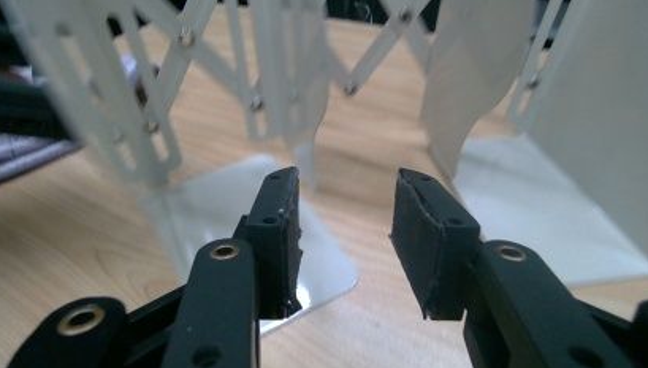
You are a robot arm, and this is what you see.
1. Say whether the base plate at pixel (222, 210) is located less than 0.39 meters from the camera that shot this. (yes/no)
Yes.
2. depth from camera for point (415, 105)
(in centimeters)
32.5 centimeters.
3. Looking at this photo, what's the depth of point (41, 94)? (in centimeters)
14.4 centimeters.
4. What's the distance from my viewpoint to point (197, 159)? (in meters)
0.271 meters.
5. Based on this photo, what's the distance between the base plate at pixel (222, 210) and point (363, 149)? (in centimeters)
11.8 centimeters.
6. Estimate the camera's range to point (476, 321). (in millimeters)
71 millimeters.
